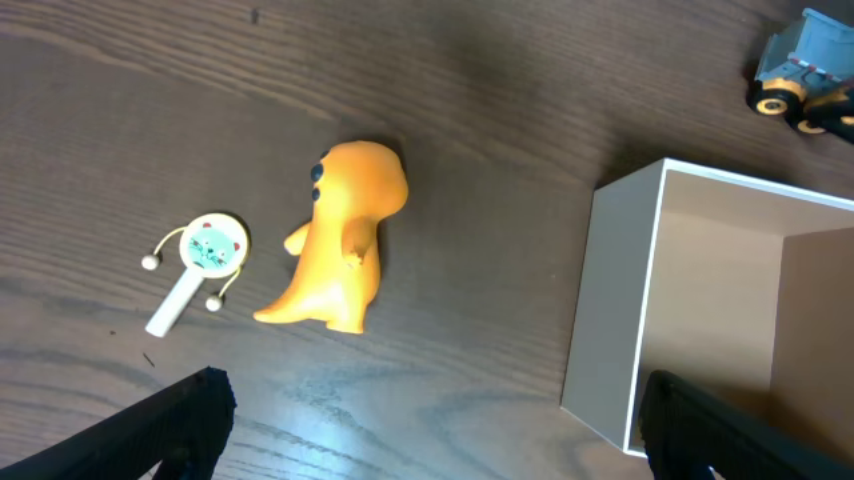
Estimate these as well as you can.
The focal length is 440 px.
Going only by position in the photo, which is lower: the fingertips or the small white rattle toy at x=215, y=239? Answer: The fingertips are lower in the photo.
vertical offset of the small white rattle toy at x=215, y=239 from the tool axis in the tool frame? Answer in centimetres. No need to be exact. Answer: The gripper should go 7 centimetres down.
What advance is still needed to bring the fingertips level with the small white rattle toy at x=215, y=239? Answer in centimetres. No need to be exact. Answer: Looks like 23 centimetres.
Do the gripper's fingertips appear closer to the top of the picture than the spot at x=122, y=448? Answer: Yes.
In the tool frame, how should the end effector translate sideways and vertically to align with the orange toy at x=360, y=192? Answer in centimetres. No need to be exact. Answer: The gripper should go 5 centimetres left and 3 centimetres down.
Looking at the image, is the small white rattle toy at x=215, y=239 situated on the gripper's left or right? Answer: Left, that's it.
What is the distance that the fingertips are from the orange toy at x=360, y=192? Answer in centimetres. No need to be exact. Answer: Roughly 22 centimetres.
